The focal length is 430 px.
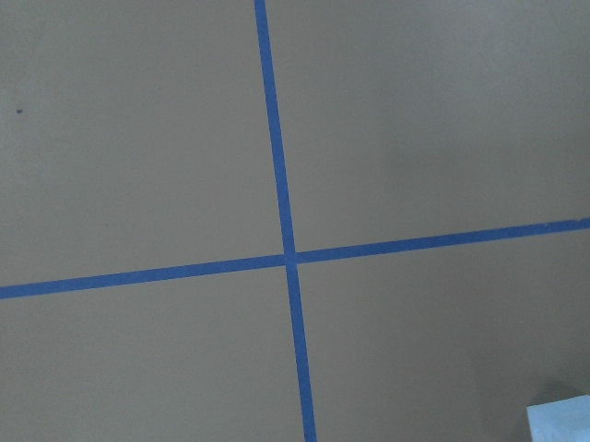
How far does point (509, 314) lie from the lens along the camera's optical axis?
407 millimetres

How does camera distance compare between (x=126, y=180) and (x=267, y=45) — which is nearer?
(x=126, y=180)

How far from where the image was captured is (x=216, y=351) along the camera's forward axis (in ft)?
1.24

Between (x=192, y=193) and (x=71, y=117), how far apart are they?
129 mm

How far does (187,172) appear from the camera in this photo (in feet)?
1.29

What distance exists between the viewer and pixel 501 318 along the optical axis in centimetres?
40.5

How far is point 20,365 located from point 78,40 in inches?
11.58

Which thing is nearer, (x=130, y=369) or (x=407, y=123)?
(x=130, y=369)

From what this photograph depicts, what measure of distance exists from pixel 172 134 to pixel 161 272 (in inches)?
4.96

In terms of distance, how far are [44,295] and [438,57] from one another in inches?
16.92

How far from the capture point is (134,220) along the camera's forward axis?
0.38 meters

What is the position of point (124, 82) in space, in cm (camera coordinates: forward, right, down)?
(39.6, -15.7, -13.0)

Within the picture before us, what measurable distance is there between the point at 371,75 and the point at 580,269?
0.916 feet

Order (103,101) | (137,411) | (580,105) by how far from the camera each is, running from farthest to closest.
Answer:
1. (580,105)
2. (103,101)
3. (137,411)

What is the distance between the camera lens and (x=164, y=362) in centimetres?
37.4

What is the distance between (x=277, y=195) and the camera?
39.8cm

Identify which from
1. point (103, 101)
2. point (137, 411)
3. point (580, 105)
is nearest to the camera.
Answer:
point (137, 411)

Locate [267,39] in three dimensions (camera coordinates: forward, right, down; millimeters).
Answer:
(413, -26, -177)

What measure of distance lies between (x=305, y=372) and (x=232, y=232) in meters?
0.14

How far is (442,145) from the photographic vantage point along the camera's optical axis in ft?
1.37

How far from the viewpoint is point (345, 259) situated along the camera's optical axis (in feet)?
1.30

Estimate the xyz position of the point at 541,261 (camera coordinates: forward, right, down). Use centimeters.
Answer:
(41.5, 23.9, 3.8)

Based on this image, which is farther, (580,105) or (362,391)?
(580,105)
